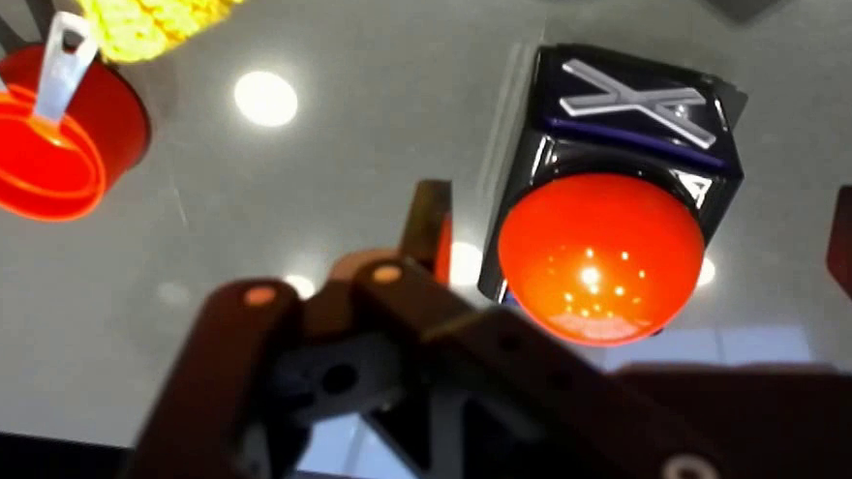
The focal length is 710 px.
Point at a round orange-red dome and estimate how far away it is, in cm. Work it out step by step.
Position in the image: (602, 238)
Edges: (500, 259), (702, 259)
Size in pixels = 702 − 500 = 202 px
Physical size ≈ 8.3 cm
Distance from the camera = focal length × physical size ÷ size in pixels = 710 × 8.3 ÷ 202 = 29.2 cm
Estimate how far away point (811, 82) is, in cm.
35.1
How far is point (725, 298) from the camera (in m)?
0.438
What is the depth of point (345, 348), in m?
0.112
